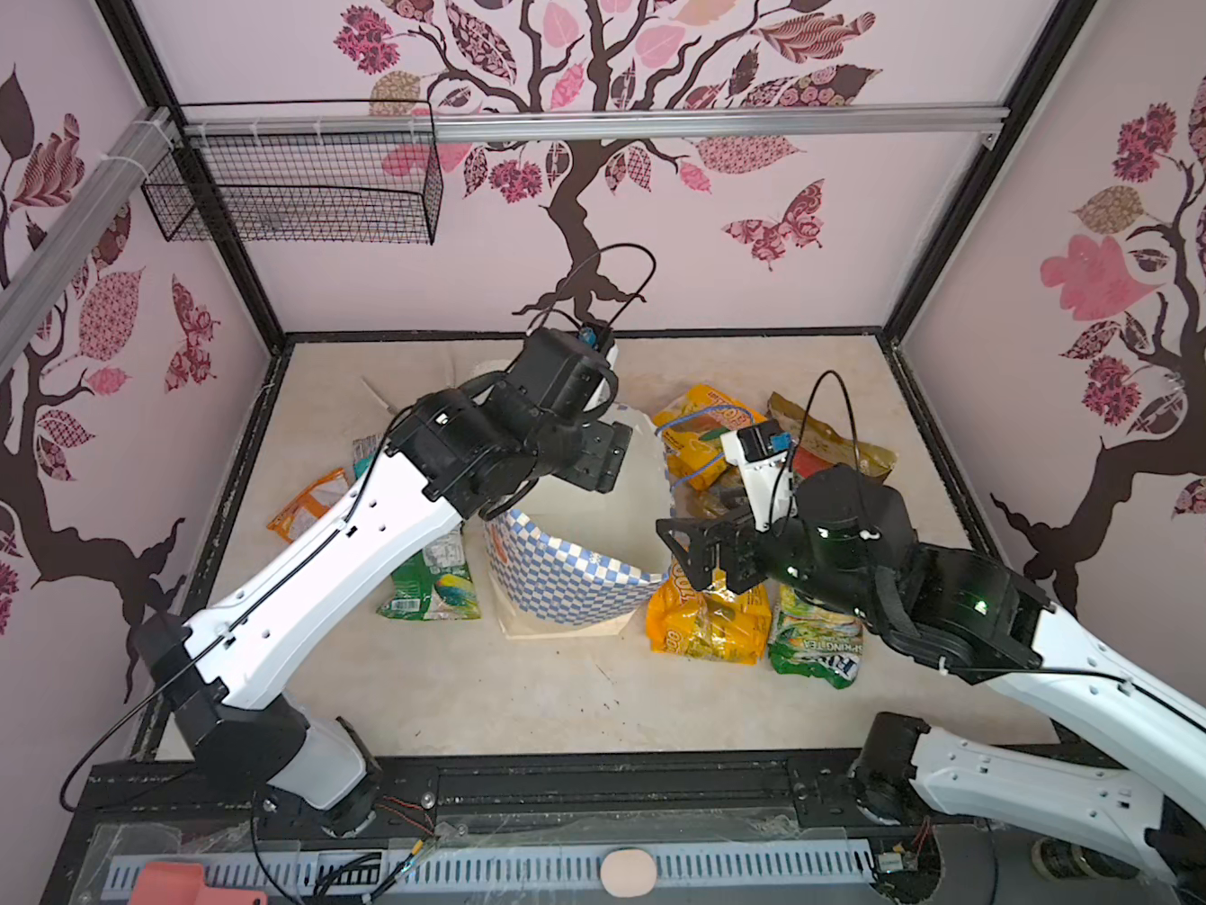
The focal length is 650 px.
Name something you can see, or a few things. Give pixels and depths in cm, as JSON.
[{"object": "green yellow snack bag", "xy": [801, 638], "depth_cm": 85.3}, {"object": "metal tongs", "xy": [378, 397], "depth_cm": 112.3}, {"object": "grey cable duct", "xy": [121, 876], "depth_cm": 72.1}, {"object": "black base rail", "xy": [146, 808], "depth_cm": 77.2}, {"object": "black wire basket", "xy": [268, 189], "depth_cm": 124.2}]
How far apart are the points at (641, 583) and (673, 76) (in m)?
0.687
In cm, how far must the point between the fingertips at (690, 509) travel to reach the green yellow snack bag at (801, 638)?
32.7
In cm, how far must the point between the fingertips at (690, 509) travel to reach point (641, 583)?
9.6
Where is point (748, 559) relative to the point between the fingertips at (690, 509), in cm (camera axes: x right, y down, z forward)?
3.3, 2.7, -9.3
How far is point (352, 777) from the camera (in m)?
0.631
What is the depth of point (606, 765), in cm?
79.3
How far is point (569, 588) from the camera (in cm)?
73.2
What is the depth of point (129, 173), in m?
0.810
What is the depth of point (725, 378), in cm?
118.7
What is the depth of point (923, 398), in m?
1.203
